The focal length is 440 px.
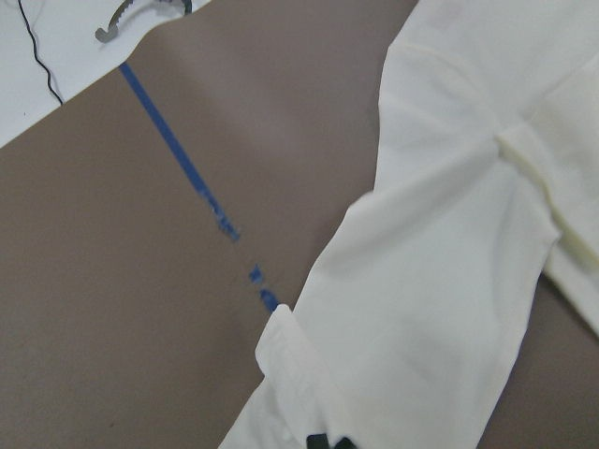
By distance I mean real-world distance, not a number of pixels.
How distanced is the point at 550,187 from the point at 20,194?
47.2 cm

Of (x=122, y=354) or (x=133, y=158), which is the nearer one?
(x=122, y=354)

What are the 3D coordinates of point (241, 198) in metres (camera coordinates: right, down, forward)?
(-0.050, -0.024, 0.369)

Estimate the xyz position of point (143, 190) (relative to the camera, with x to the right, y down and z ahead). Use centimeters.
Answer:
(-14.2, -3.3, 39.6)

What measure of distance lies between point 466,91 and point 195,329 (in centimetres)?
29.0

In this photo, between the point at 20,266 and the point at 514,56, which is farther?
the point at 20,266

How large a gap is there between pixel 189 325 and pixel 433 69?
0.963 ft

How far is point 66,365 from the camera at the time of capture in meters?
0.346

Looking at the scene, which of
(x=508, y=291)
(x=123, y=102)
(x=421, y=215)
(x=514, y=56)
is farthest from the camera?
(x=123, y=102)

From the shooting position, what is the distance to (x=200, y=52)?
1.471ft

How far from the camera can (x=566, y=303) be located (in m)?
0.281

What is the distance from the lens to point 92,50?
0.651 metres

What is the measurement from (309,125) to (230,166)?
78 mm

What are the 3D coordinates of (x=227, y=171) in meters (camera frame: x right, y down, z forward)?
(-0.063, -0.049, 0.383)

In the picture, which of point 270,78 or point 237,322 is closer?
point 237,322

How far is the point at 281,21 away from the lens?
0.441 meters

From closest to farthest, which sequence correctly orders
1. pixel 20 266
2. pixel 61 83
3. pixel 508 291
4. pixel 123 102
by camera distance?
pixel 508 291
pixel 20 266
pixel 123 102
pixel 61 83

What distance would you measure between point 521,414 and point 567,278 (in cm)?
9.3

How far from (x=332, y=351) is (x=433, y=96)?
0.731ft

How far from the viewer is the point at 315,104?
1.279ft

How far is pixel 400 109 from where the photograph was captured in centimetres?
36.5

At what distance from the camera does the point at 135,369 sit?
0.332 meters

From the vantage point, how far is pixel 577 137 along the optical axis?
12.62 inches
